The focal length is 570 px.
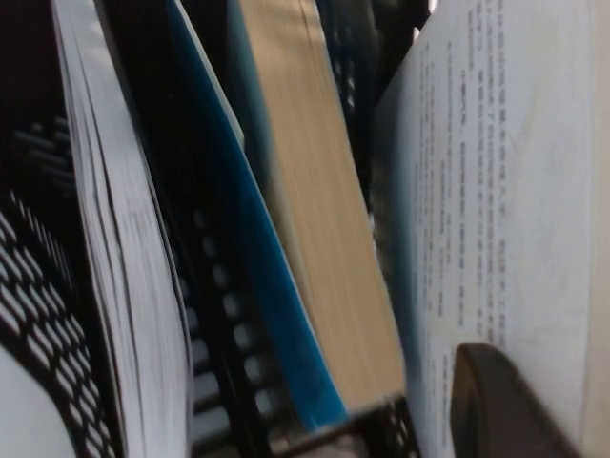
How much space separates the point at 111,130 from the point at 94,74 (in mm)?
21

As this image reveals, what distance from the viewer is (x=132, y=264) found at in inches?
6.47

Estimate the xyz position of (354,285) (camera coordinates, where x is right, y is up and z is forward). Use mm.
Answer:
(16, -15, 171)

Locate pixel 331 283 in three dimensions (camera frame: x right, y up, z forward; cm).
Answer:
(0.9, -1.4, 17.0)

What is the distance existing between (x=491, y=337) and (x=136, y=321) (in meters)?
0.095

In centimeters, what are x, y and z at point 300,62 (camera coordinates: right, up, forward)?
(0.0, 5.6, 18.5)

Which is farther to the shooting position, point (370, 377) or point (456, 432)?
point (370, 377)

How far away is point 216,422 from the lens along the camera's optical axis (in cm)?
38.5

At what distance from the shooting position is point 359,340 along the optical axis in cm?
16.8

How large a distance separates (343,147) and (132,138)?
6.6 cm

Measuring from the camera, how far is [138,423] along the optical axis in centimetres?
15.1

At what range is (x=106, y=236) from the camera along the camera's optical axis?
0.545ft

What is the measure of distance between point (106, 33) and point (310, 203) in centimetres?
8.9

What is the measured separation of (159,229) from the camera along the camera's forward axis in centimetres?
17.1

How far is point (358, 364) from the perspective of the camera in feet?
0.545

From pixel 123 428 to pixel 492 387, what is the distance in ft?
0.327

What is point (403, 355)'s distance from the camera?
18.1 centimetres

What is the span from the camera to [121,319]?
15.8cm

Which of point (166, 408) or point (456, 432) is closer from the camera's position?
point (456, 432)

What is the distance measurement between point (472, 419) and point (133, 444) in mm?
93
